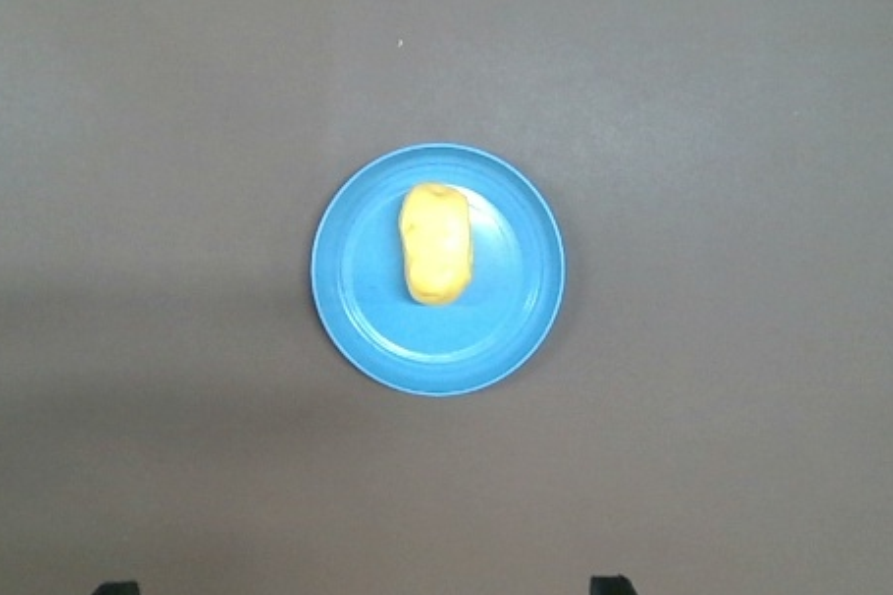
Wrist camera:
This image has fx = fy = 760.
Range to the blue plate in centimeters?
Estimated at 61.0 centimetres.

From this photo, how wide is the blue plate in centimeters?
About 19.5 centimetres.

